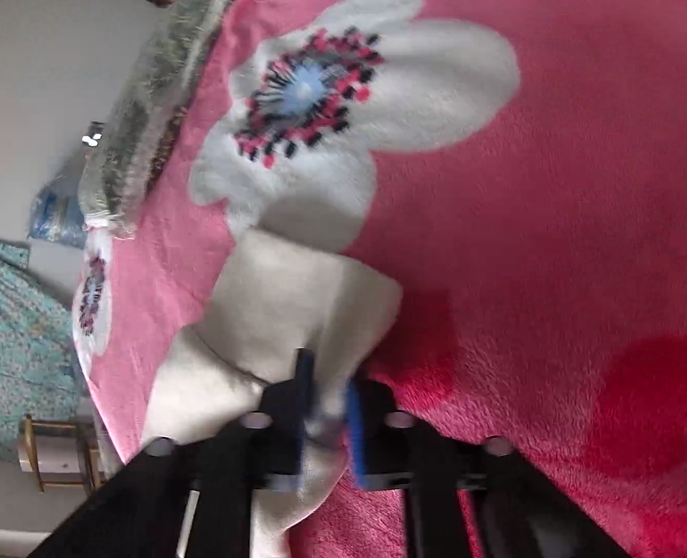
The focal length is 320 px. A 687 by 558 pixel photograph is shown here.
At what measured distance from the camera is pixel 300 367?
107 millimetres

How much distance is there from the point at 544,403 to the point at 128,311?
35.7cm

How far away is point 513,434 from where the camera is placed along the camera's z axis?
0.298 feet

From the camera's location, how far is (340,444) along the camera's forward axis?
0.11 metres

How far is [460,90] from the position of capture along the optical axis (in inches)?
5.02

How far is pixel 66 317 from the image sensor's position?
1203 mm

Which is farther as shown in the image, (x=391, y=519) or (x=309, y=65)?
(x=309, y=65)

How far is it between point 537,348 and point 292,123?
19.0 centimetres

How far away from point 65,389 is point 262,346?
1947mm

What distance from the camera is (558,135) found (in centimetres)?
9.8

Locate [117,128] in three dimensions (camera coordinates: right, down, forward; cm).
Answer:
(-31.1, -21.3, 33.1)

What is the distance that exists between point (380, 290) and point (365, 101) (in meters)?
0.11

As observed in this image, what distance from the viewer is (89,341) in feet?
1.19

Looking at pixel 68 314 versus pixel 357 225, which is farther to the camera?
pixel 68 314

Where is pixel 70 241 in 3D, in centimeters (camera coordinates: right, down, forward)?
(-126.5, -18.1, 109.3)

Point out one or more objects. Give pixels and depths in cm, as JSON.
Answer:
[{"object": "pink flowered blanket", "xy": [528, 251], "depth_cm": 10.1}, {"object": "grey cushion", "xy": [150, 111], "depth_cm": 29.8}]

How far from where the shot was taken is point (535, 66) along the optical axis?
0.344ft

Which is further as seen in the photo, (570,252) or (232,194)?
(232,194)
